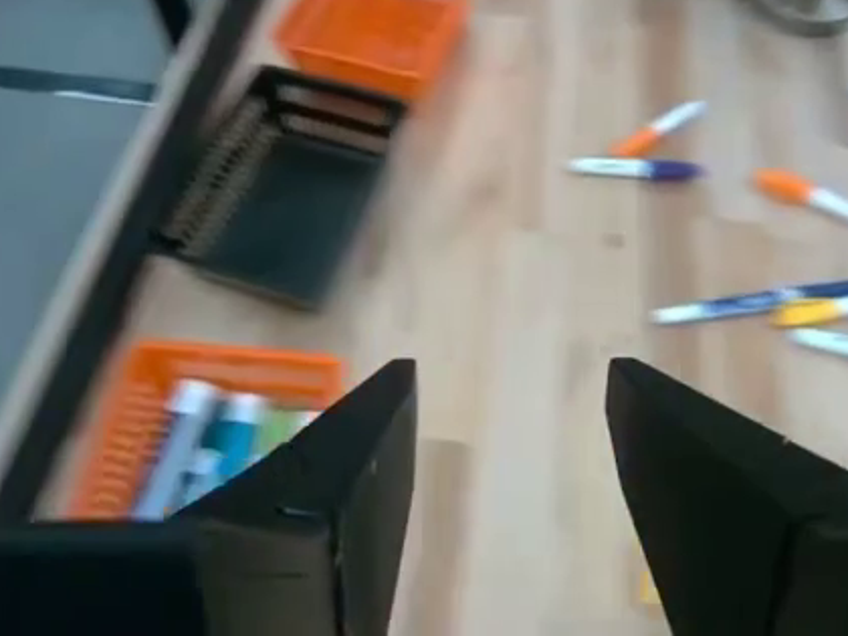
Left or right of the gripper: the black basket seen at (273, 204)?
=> left
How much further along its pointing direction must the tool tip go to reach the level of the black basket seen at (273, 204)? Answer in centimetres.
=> about 33.9 cm
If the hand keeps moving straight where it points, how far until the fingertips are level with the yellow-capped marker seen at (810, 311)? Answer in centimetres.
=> about 27.5 cm
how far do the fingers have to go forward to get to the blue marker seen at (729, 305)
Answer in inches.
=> about 11.0 in
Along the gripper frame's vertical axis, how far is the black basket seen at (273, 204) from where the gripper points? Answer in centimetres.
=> down: 4.9 cm
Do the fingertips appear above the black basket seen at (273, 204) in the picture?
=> no
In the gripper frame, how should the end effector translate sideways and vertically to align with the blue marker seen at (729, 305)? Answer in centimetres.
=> right: 15.7 cm; down: 9.9 cm
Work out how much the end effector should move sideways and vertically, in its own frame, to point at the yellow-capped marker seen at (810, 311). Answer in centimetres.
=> right: 20.7 cm; down: 10.1 cm
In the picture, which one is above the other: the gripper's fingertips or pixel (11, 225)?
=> pixel (11, 225)
